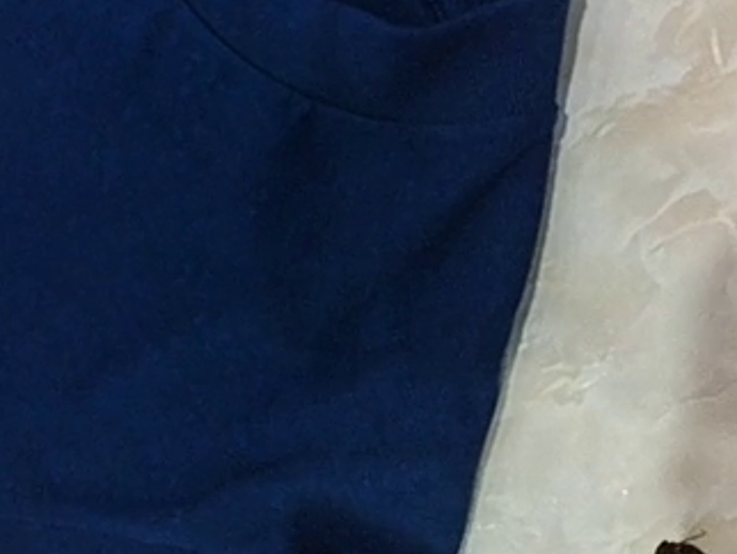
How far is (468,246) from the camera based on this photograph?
0.161 m

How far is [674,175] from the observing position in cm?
15.2

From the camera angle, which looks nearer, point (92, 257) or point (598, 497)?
point (598, 497)

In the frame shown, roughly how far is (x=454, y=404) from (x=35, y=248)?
0.114m

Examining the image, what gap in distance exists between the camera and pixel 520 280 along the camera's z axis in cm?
15.9

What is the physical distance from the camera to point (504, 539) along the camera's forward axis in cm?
16.6

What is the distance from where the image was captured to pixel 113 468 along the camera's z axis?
0.622 ft

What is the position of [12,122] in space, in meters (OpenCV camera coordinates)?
(-0.095, -0.040, 0.191)

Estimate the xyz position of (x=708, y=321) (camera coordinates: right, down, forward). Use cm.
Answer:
(7.0, 1.0, 15.2)

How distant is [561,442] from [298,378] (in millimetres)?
60

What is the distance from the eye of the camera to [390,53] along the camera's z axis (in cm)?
16.1

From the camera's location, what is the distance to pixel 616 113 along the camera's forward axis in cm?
15.4

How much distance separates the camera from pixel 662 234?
153 millimetres

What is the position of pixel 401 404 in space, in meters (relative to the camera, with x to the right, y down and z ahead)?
(0.007, 0.027, 0.168)

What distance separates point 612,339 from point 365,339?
53mm

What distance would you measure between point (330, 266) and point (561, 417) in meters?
0.060

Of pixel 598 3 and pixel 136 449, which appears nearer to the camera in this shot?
pixel 598 3

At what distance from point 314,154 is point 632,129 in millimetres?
68

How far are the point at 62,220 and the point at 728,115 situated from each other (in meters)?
0.159

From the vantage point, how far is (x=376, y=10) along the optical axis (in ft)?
0.535

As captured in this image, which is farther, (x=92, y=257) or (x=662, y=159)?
(x=92, y=257)
